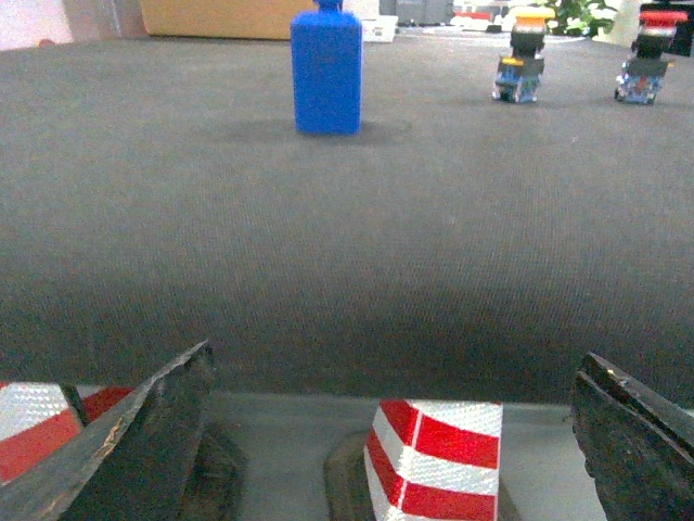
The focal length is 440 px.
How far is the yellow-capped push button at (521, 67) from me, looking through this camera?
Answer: Its depth is about 400 millimetres.
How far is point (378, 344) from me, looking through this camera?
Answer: Its depth is about 177 millimetres.
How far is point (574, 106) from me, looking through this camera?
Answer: Its depth is about 411 millimetres.
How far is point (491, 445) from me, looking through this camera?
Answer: Its depth is about 668 millimetres.
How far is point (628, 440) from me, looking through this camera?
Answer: Its depth is about 81 millimetres.
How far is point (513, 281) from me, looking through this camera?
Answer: Its depth is about 171 millimetres.
